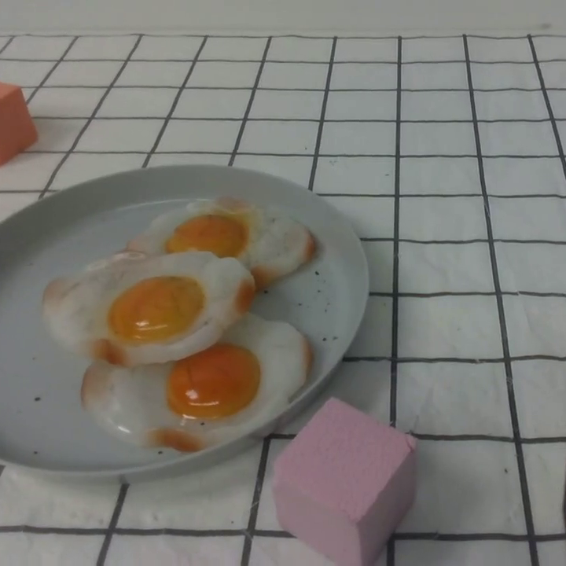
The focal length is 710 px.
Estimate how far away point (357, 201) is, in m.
0.38
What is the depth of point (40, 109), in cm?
45.5
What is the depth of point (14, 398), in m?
0.28
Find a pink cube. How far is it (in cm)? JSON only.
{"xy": [345, 466], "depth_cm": 22.2}
